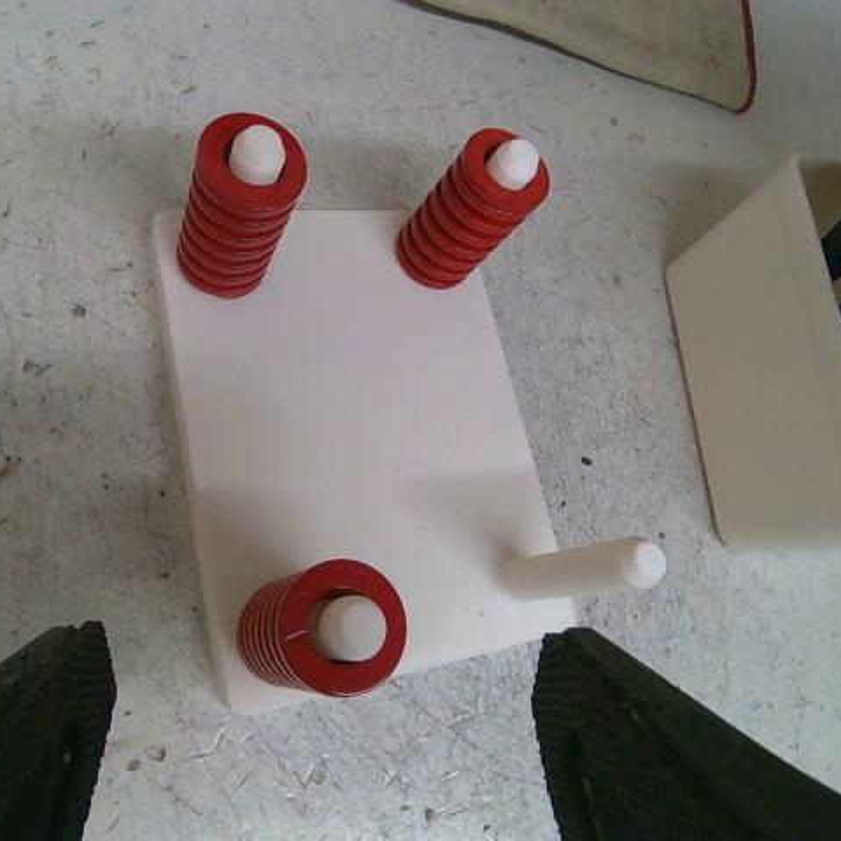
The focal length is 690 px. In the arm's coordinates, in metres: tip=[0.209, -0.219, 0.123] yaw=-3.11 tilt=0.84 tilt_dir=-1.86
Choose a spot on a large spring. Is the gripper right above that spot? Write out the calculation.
Large spring: pixel (251, 165)
Spot straight below the gripper: (203, 671)
Error right in the picture ≈ -0.005 m (measured parallel to the ground, though from here the point appears right of the landing spot)
Error up in the picture ≈ 0.122 m
Picture right, in the arm's axes = (cos(yaw), sin(yaw)) = (cos(-3.11), sin(-3.11)) = (-1.000, -0.032)
Picture up, in the arm's axes = (-sin(yaw), cos(yaw)) = (0.032, -1.000)
Move = error right · picture right + error up · picture up = -0.005 · (-1.000, -0.032) + 0.122 · (0.032, -1.000) = (0.009, -0.122) m
New position = tip + move = (0.209, -0.219) + (0.009, -0.122) = (0.218, -0.341) m
Length of the move = √(0.009² + (-0.122)²) = 0.122 m
Lined up (within 0.02 m)? 0.122 ≥ 0.02, so no
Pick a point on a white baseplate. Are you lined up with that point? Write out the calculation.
White baseplate: pixel (347, 407)
Spot straight below the gripper: (203, 671)
Error right in the picture ≈ 0.042 m
Error up in the picture ≈ 0.083 m
Picture right, in the arm's axes = (cos(yaw), sin(yaw)) = (cos(-3.11), sin(-3.11)) = (-1.000, -0.032)
Picture up, in the arm's axes = (-sin(yaw), cos(yaw)) = (0.032, -1.000)
Move = error right · picture right + error up · picture up = 0.042 · (-1.000, -0.032) + 0.083 · (0.032, -1.000) = (-0.039, -0.084) m
New position = tip + move = (0.209, -0.219) + (-0.039, -0.084) = (0.170, -0.303) m
Length of the move = √((-0.039)² + (-0.084)²) = 0.093 m
Lined up (within 0.02 m)? 0.093 ≥ 0.02, so no
